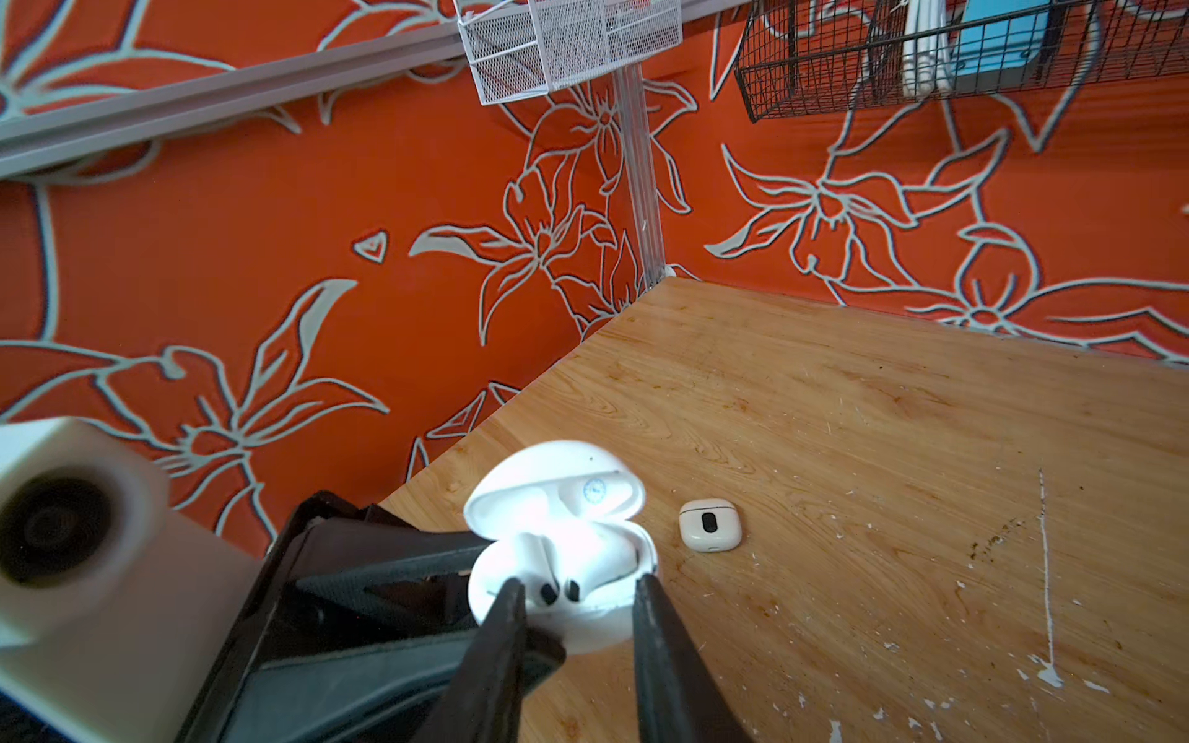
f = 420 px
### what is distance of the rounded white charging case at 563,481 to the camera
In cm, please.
10.6 cm

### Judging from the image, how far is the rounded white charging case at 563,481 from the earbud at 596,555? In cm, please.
1.8 cm

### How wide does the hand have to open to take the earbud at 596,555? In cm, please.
1.8 cm

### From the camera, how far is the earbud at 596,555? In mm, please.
99 mm

